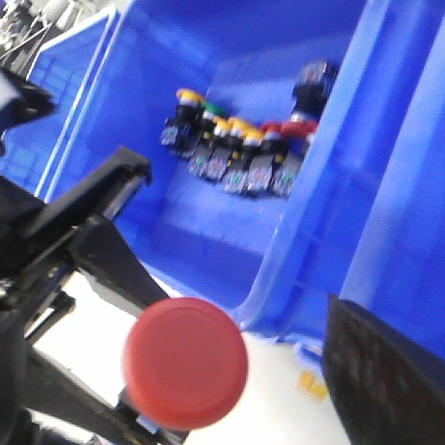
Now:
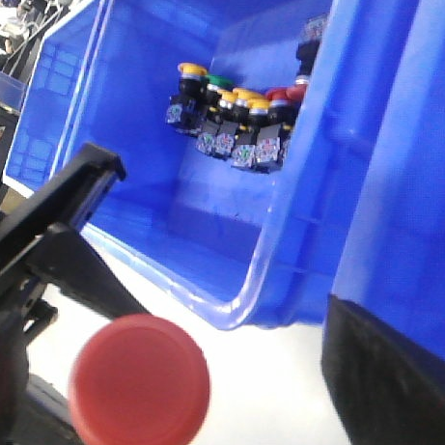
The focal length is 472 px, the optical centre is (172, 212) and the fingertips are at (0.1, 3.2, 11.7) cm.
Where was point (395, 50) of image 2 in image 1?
[400, 98]
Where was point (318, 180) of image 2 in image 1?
[321, 205]
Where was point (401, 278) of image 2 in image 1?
[399, 293]
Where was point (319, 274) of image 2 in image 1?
[317, 290]
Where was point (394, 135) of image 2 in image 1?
[401, 168]
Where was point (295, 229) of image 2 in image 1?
[299, 246]
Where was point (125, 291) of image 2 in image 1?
[155, 283]
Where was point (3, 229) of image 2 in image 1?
[45, 216]
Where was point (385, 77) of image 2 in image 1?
[390, 121]
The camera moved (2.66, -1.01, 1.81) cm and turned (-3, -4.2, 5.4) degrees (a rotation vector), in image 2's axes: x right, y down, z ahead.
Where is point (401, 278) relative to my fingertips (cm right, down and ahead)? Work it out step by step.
Match in image 1: (399, 293)
Lens distortion: small
Without the rotation = (399, 293) rotated by (3, 4.2, -5.4) degrees = (447, 246)
Shift in x = 447 - 401 = 46 px
Pixels from centre = 447 - 172 = 275 px
Depth = (focal length · move right - pixels from centre · move ahead) / shift = (472 · 2.66 - 275 · 1.81) / 46 = (1255.52 - 497.75) / 46 = 757.77 / 46 = 16.5 cm
Right of the camera = (x - centre x) · depth / focal length = (401 - 172) · 16.5 / 472 = 8.0 cm
Down from the camera = (y - centre y) · depth / focal length = (278 - 212) · 16.5 / 472 = 2.3 cm
From the fingertips = (right, down, depth) - fingertips = (8.0, 2.3, 16.5) - (0.1, 3.2, 11.7) = (7.9, -0.9, 4.8) cm
Would the fingertips close on that exact spot? no
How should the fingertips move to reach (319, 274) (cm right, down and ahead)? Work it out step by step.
Match in image 1: (317, 290)
Lens distortion: small
Without the rotation = (317, 290) rotated by (3, 4.2, -5.4) degrees = (360, 251)
Shift in x = 360 - 319 = 41 px
Pixels from centre = 360 - 172 = 188 px
Depth = (focal length · move right - pixels from centre · move ahead) / shift = (472 · 2.66 - 188 · 1.81) / 41 = (1255.52 - 340.28) / 41 = 915.24 / 41 = 22.3 cm
Right of the camera = (x - centre x) · depth / focal length = (319 - 172) · 22.3 / 472 = 6.9 cm
Down from the camera = (y - centre y) · depth / focal length = (274 - 212) · 22.3 / 472 = 2.9 cm
From the fingertips = (right, down, depth) - fingertips = (6.9, 2.9, 22.3) - (0.1, 3.2, 11.7) = (6.8, -0.3, 10.6) cm
Would the fingertips close on that exact spot? no
